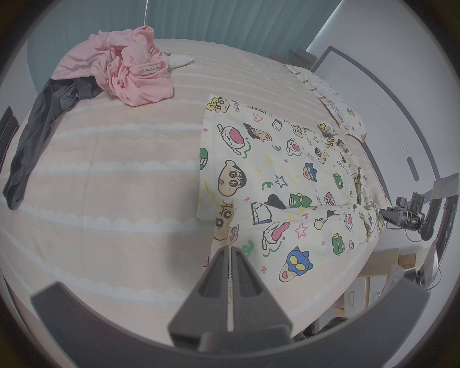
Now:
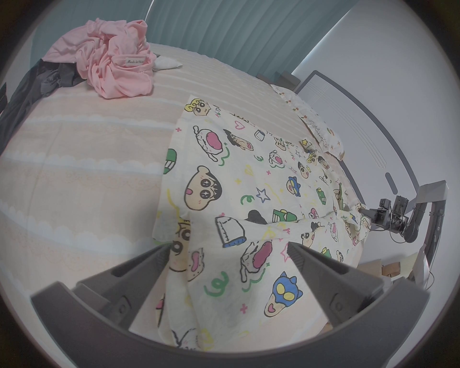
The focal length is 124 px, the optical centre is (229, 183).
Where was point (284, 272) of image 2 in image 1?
[297, 247]
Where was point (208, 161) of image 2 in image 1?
[233, 155]
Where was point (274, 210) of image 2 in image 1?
[291, 194]
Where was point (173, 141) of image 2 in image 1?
[202, 141]
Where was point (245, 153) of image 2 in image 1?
[264, 144]
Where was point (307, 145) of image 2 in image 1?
[325, 129]
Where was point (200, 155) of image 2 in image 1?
[226, 151]
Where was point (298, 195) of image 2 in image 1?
[314, 180]
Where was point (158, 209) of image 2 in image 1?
[199, 197]
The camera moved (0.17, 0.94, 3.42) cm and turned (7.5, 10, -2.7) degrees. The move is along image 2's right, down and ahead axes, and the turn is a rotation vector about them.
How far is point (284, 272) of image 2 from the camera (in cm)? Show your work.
Match in image 1: (297, 247)
Lens distortion: too large to triangulate
Depth ≈ 11.3 cm
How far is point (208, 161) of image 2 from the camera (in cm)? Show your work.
Match in image 1: (233, 155)
Lens distortion: small
Without the rotation = (233, 155) rotated by (-7.5, -10, 2.7) degrees = (212, 171)
Disparity in y = 171 − 161 = 10 px
Pixels from centre = 171 − 183 = -12 px
Depth = (focal length × move down − pixels from centre × move ahead) / disparity = (124 × 0.94 − (-12) × 3.42) / 10 = (116.56 − (-41.04)) / 10 = 157.6 / 10 = 15.8 cm
